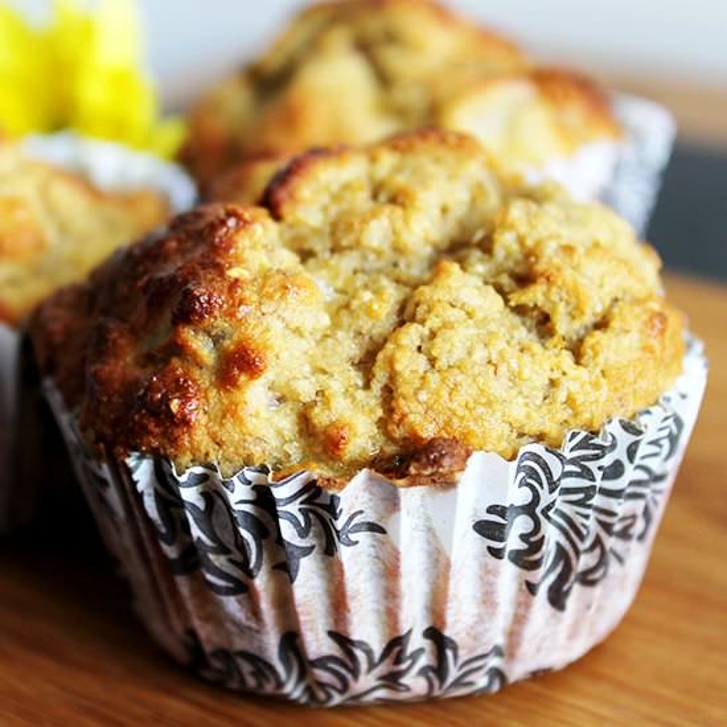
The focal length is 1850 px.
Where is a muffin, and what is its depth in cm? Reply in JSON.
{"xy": [380, 422], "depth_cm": 19.6}
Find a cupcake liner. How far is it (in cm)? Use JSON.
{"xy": [394, 558], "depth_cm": 19.8}
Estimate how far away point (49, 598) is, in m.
0.235
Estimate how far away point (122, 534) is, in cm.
21.3
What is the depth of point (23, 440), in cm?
24.6
